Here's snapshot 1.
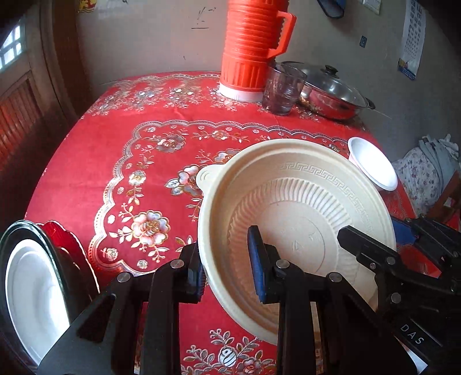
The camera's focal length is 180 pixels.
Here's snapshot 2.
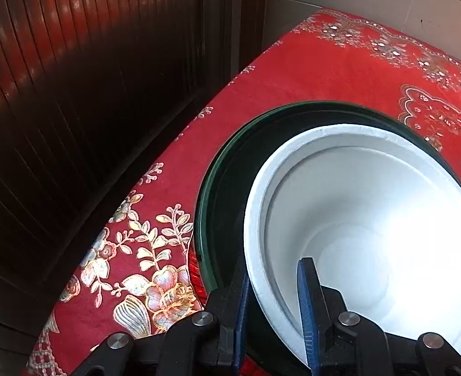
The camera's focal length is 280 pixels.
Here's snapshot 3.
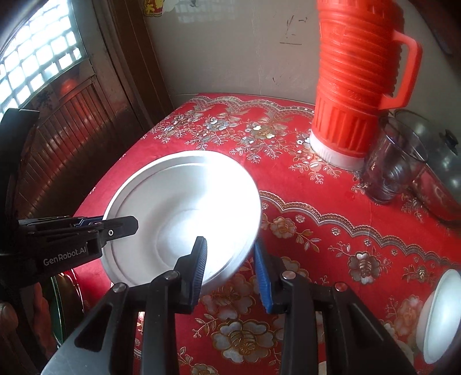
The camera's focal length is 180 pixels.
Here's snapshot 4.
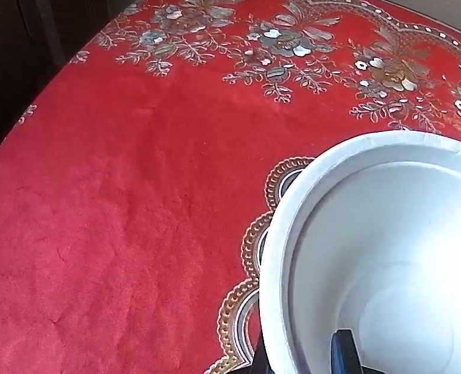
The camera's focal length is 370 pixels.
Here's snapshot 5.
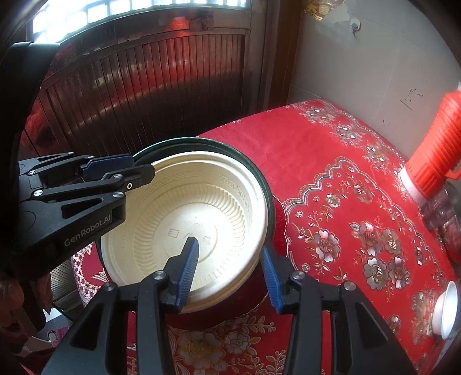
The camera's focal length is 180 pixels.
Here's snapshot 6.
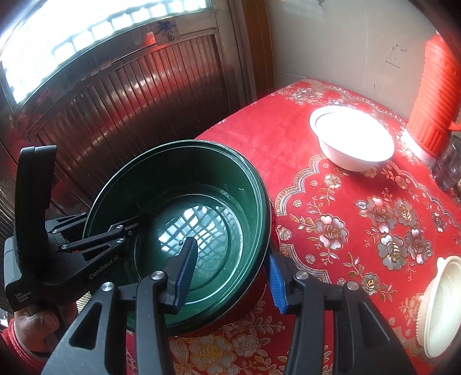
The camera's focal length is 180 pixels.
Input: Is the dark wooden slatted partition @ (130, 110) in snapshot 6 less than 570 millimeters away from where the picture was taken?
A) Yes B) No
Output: A
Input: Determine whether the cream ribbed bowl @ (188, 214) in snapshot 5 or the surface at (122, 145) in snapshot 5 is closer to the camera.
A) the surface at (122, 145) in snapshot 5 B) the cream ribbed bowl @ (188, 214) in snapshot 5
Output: B
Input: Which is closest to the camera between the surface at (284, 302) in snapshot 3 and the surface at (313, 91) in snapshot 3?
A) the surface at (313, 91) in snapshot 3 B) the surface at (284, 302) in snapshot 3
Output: B
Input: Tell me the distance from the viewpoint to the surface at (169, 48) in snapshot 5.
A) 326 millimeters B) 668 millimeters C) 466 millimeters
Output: A
